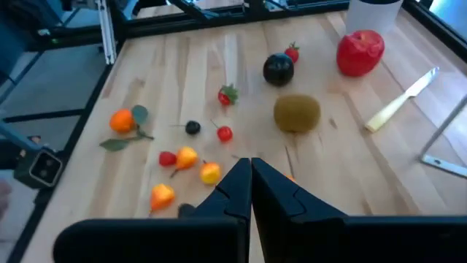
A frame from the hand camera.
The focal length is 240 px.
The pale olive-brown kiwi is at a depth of 354 mm.
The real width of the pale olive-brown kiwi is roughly 68 mm.
